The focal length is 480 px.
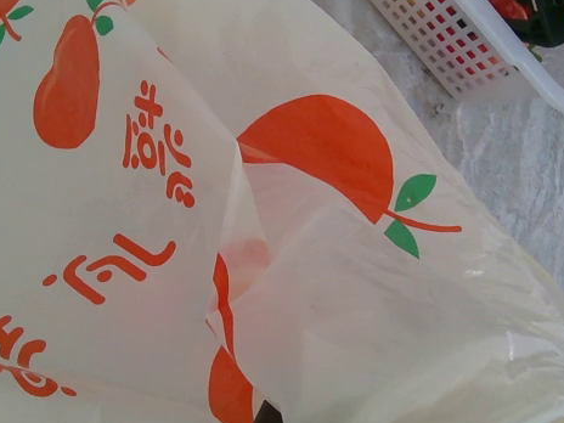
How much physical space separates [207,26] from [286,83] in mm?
49

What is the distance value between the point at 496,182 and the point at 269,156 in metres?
0.28

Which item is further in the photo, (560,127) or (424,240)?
(560,127)

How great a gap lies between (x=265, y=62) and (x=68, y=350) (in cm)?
17.4

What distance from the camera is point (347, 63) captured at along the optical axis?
0.562 ft

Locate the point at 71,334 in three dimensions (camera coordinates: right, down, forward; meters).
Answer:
(-0.107, 0.063, 0.244)

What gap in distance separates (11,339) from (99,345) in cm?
4.6

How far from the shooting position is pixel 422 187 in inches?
5.76

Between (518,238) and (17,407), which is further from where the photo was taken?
(518,238)

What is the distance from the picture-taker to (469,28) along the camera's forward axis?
0.903 feet

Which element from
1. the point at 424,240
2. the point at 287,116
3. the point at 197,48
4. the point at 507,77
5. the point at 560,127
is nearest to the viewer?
the point at 424,240

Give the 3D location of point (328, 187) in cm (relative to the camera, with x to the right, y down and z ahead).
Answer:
(1.5, -0.8, 15.2)

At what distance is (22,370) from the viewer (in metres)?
0.24

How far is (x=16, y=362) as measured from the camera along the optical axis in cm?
24.3

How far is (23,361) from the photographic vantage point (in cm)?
24.3

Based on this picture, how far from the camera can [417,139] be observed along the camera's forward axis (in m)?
0.16

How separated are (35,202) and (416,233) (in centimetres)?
19.8

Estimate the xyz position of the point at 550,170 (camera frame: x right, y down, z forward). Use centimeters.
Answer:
(23.5, -3.6, 40.7)

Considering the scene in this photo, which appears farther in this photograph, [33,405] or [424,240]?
[33,405]

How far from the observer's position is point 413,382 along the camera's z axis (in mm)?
76

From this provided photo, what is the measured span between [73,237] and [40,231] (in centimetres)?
1.8

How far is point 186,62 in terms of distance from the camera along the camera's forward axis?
195mm

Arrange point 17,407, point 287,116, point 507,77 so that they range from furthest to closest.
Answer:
point 507,77 → point 17,407 → point 287,116
